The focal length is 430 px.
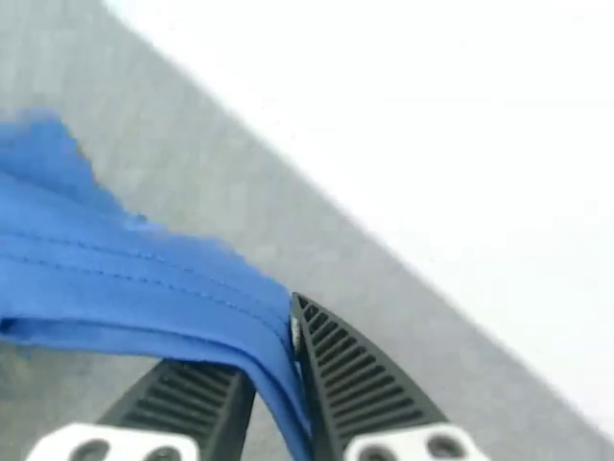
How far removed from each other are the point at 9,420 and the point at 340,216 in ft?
1.098

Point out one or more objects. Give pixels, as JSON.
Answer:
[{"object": "blue shirt", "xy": [124, 288]}]

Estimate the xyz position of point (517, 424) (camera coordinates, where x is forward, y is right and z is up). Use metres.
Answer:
(0.478, 0.221, -0.213)

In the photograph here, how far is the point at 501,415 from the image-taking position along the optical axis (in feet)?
1.552

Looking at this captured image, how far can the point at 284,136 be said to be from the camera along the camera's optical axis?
48.1 cm

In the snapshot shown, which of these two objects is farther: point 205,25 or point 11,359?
point 205,25

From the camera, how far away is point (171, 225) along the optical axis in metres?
0.390

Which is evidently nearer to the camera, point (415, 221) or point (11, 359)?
point (11, 359)

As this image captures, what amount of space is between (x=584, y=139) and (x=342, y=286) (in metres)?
0.255

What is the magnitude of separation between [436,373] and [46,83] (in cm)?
46.9

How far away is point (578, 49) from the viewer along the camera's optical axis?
33.3 centimetres

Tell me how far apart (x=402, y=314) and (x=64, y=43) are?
1.415 ft

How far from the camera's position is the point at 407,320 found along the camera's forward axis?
18.40 inches

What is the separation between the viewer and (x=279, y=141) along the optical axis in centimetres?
48.0

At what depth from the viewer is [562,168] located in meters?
0.392

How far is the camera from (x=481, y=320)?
1.693 ft

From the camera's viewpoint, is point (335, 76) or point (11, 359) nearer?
point (11, 359)

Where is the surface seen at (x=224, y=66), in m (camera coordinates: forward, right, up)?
(0.466, -0.099, 0.176)
